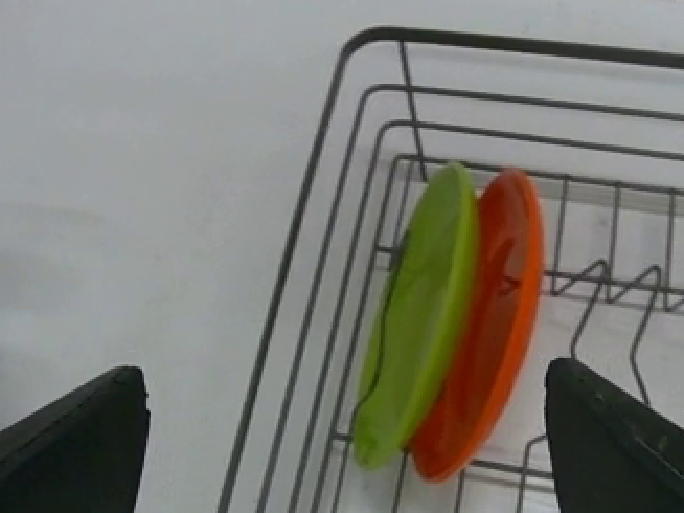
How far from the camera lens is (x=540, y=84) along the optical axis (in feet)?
1.72

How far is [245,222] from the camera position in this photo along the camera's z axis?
513 millimetres

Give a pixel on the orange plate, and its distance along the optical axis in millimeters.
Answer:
[492,315], 338 millimeters

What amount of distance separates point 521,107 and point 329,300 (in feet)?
0.57

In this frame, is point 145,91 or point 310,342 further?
point 145,91

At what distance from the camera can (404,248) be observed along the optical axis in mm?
430

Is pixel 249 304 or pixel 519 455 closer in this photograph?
pixel 519 455

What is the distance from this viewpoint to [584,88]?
51.9 centimetres

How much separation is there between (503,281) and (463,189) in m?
0.04

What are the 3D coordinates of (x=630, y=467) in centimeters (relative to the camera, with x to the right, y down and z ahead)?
(3.5, 2.5, 9.7)

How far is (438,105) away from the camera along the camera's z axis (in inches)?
20.83

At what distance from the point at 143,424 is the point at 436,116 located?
0.41m

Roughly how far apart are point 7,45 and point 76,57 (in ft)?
0.18

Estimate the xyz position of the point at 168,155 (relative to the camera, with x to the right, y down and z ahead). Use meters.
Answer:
(-0.112, -0.065, 0.542)

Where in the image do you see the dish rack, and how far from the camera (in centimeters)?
(603, 57), 39.7 centimeters

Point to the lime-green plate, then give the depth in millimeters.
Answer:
[417,315], 368 millimeters

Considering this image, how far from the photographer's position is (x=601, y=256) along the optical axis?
0.47 metres

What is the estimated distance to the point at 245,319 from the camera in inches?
19.15

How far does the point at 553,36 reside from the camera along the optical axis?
0.54 metres
